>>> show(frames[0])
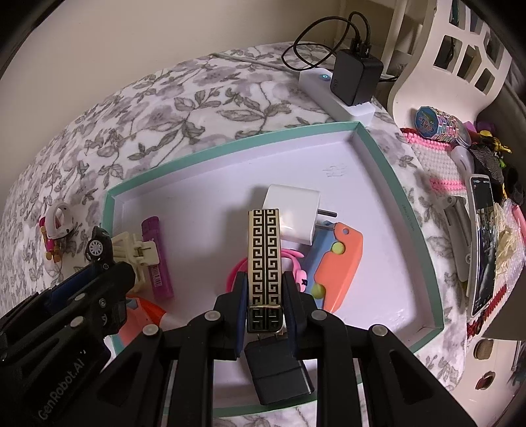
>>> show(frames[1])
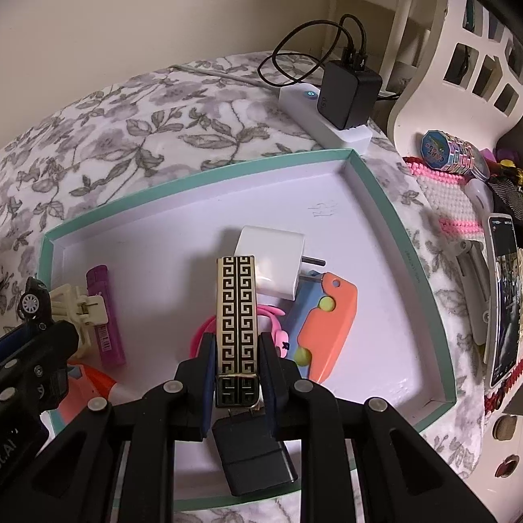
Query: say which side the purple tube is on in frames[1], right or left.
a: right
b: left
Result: b
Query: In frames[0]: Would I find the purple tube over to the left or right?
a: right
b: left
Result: b
